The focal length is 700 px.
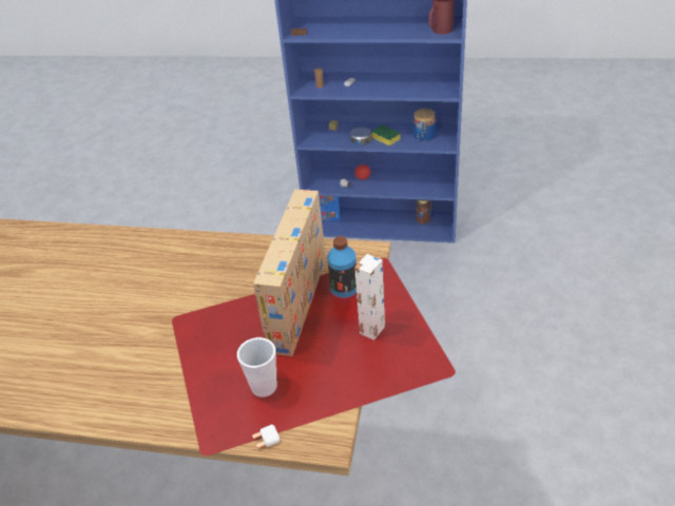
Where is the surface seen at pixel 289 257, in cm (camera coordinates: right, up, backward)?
(-9.2, -0.9, -135.0)

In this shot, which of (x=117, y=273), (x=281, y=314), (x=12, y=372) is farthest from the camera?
(x=117, y=273)

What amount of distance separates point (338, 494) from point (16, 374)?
1.09 m

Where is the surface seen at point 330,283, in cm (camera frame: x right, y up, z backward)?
(-1.5, -6.6, -153.4)

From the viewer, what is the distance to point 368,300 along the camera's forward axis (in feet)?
4.50

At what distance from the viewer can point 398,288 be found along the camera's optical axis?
5.077ft

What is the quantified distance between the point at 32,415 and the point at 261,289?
0.51m

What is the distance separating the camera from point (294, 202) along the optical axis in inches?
58.25

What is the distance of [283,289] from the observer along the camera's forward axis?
1.31m

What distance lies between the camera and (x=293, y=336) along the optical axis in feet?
4.65

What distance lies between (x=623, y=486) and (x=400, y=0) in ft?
5.83

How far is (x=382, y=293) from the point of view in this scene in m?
1.40

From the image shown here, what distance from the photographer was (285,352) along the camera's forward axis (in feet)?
4.66

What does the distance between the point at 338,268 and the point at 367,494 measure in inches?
38.26

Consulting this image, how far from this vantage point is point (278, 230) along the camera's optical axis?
4.642 ft

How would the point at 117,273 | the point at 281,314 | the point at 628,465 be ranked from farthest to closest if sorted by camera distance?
the point at 628,465, the point at 117,273, the point at 281,314

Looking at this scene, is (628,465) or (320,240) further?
(628,465)

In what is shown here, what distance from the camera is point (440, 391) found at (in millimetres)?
2413

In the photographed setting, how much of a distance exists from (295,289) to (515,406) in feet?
4.07

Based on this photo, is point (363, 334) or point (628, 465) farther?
point (628, 465)

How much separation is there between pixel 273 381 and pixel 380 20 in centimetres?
165.6

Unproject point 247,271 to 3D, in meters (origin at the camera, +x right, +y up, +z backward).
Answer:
(-0.208, -0.043, -1.626)

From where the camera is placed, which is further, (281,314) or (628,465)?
(628,465)
